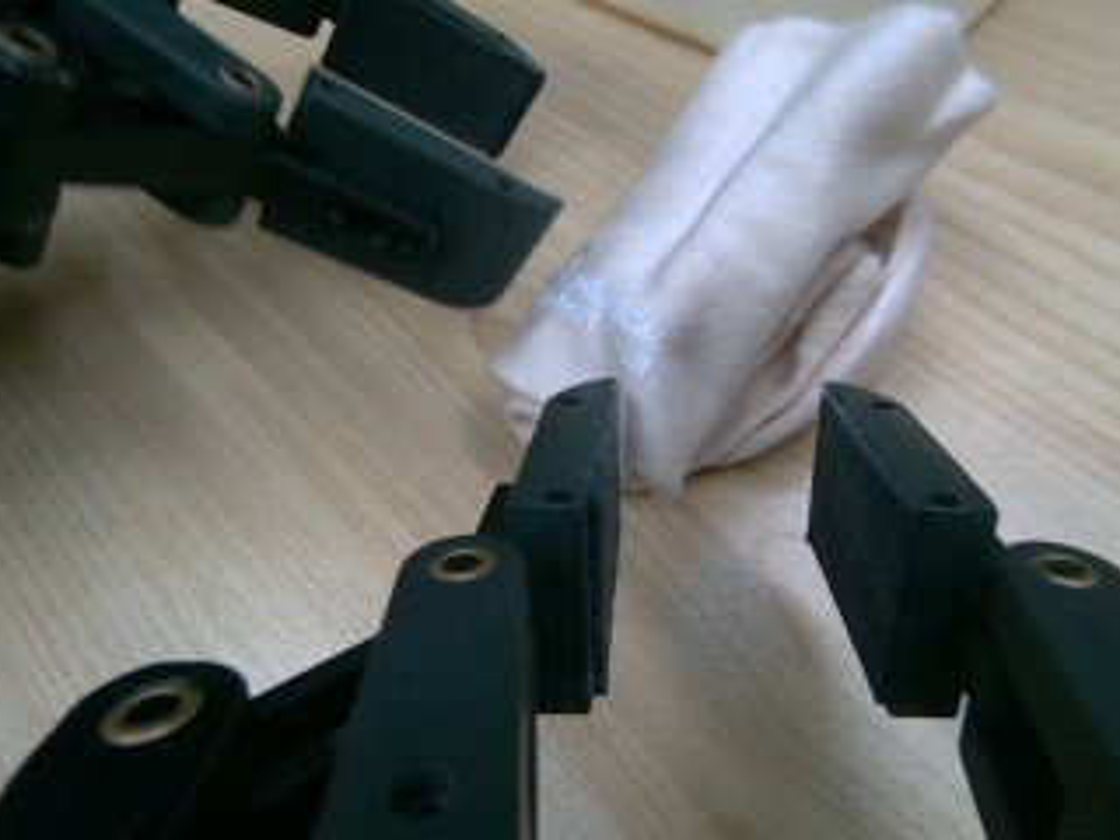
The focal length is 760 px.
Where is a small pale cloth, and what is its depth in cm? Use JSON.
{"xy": [726, 299], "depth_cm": 9.7}
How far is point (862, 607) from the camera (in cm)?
7.9
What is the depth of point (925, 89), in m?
0.098
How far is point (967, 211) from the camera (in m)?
0.162
